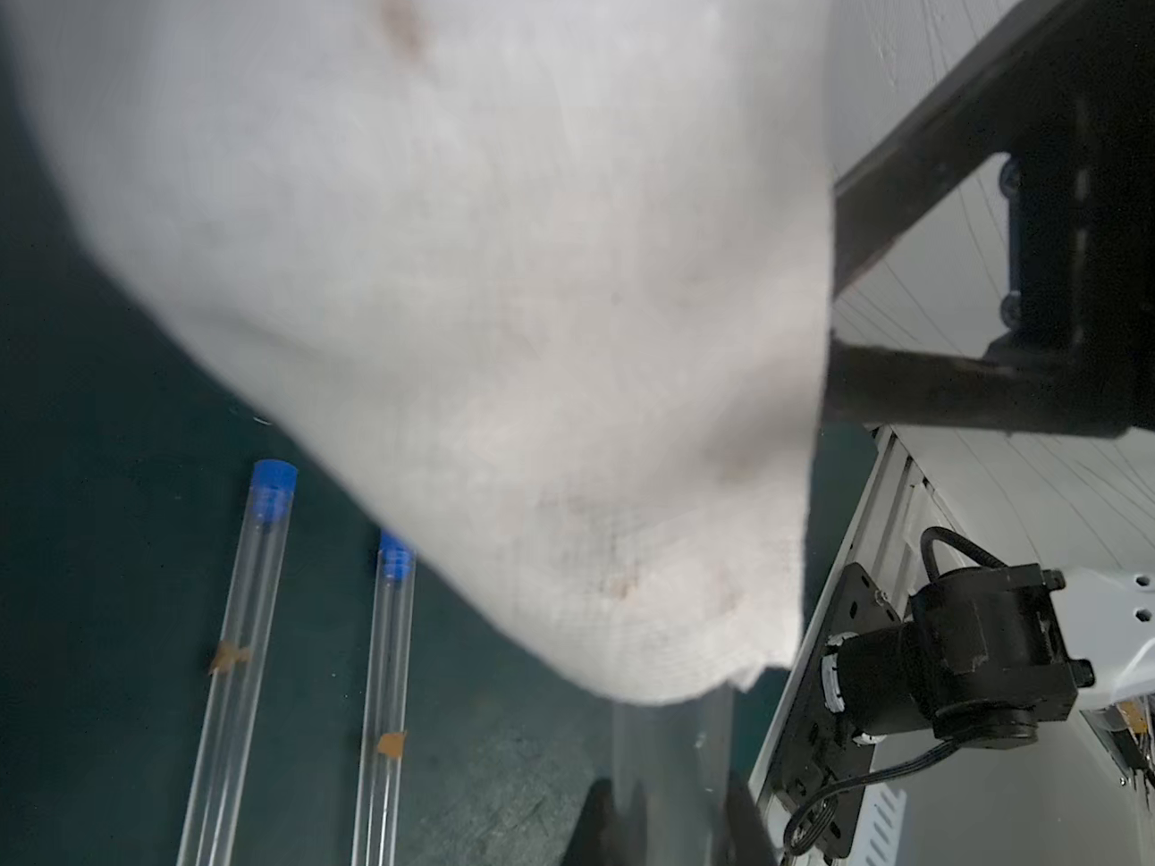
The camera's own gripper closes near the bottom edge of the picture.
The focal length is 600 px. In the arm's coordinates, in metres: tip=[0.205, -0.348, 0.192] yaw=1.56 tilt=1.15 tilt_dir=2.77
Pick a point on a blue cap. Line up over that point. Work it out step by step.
Blue cap: at (277, 475)
Where the gripper would land: (348, 856)
Error right in the picture ≈ -0.061 m
Error up in the picture ≈ 0.120 m
Picture right, in the arm's axes = (cos(yaw), sin(yaw)) = (cos(1.56), sin(1.56)) = (0.011, 1.000)
Picture up, in the arm's axes = (-sin(yaw), cos(yaw)) = (-1.000, 0.011)
Move = error right × picture right + error up × picture up = -0.061 × (0.011, 1.000) + 0.120 × (-1.000, 0.011) = (-0.121, -0.060) m
Goal = tip + move = (0.205, -0.348) + (-0.121, -0.060) = (0.084, -0.408) m
Length of the move = √((-0.121)² + (-0.060)²) = 0.135 m
Lined up to begin with (within 0.02 m)? 0.135 ≥ 0.02, so no
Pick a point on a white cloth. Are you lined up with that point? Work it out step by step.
White cloth: at (456, 196)
Where the gripper would land: (348, 856)
Error right in the picture ≈ -0.062 m, after correcting for the viewing angle (in raw pixels, the point is right of the landing spot)
Error up in the picture ≈ 0.027 m
Picture right, in the arm's axes = (cos(yaw), sin(yaw)) = (cos(1.56), sin(1.56)) = (0.011, 1.000)
Picture up, in the arm's axes = (-sin(yaw), cos(yaw)) = (-1.000, 0.011)
Move = error right × picture right + error up × picture up = -0.062 × (0.011, 1.000) + 0.027 × (-1.000, 0.011) = (-0.028, -0.062) m
Goal = tip + move = (0.205, -0.348) + (-0.028, -0.062) = (0.177, -0.410) m
Length of the move = √((-0.028)² + (-0.062)²) = 0.068 m
Lined up (within 0.02 m)? 0.068 ≥ 0.02, so no
